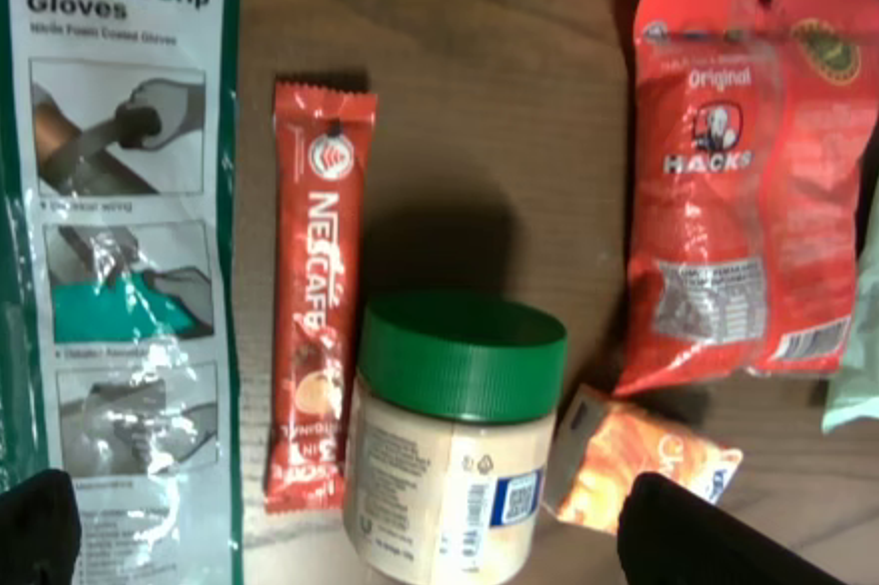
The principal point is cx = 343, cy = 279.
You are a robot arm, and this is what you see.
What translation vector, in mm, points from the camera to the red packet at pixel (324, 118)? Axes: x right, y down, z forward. (-6, -51, 210)
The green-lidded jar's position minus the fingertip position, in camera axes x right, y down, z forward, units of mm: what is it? (34, -11, 87)
